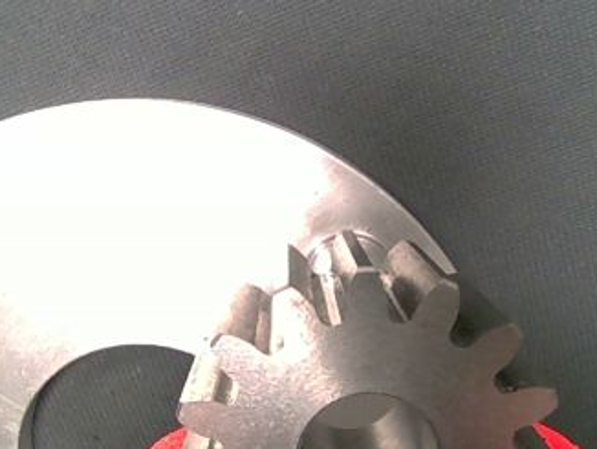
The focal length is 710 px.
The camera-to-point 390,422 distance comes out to 8.7 cm.
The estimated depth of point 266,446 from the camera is 7.3 cm.
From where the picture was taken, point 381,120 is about 12.7 cm away.
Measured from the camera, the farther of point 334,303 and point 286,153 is point 286,153.
